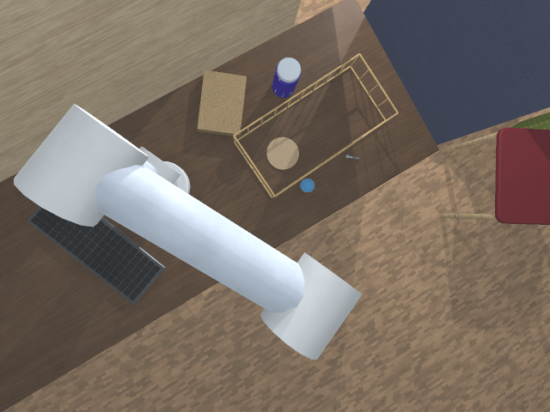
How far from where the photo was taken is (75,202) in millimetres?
380

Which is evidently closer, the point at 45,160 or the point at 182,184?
the point at 45,160

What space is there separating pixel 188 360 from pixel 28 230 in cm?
121.4

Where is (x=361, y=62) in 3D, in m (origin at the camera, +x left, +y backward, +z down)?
(-0.257, -0.993, -0.428)

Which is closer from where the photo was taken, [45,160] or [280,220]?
[45,160]

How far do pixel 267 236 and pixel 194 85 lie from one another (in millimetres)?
475

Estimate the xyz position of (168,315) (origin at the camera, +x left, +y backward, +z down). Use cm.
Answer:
(57.7, -180.2, 59.1)

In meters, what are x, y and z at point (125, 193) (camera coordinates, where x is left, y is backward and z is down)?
(0.176, -0.396, -0.015)

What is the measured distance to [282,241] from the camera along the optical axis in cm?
96.1

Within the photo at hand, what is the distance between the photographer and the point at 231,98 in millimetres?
920

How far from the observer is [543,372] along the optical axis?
201.8 centimetres

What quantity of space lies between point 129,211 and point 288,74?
0.59 m

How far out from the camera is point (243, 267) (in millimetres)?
430

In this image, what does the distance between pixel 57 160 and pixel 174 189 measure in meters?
0.13

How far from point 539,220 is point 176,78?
172.1 centimetres

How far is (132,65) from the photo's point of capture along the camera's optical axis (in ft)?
3.66

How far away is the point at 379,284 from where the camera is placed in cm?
192.3

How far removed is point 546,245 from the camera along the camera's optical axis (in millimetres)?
2032

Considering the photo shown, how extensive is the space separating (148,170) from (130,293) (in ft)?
1.95

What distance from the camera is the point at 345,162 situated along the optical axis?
98.4cm

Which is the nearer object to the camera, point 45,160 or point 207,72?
point 45,160
